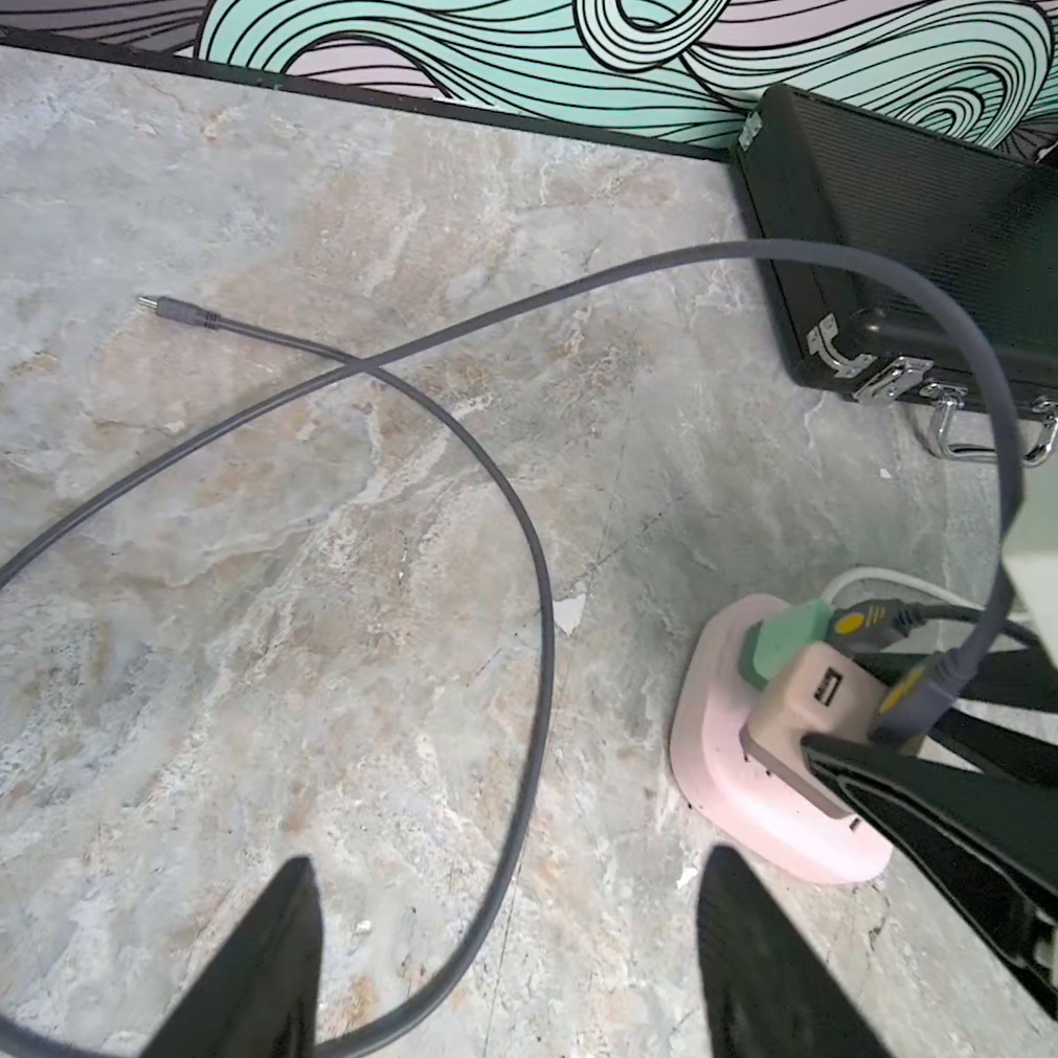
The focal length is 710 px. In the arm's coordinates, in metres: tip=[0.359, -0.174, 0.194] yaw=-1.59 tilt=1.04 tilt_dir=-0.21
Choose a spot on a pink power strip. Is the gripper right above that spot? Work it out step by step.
Pink power strip: pixel (706, 703)
Spot straight below the gripper: (341, 903)
Error right in the image ≈ 0.142 m
Error up in the image ≈ 0.069 m
Image right, in the arm's axes = (cos(yaw), sin(yaw)) = (cos(-1.59), sin(-1.59)) = (-0.019, -1.000)
Image up, in the arm's axes = (-sin(yaw), cos(yaw)) = (1.000, -0.019)
Move = error right · image right + error up · image up = 0.142 · (-0.019, -1.000) + 0.069 · (1.000, -0.019) = (0.066, -0.143) m
New position = tip + move = (0.359, -0.174) + (0.066, -0.143) = (0.425, -0.317) m
Length of the move = √(0.066² + (-0.143)²) = 0.157 m
Lined up (within 0.02 m)? 0.157 ≥ 0.02, so no
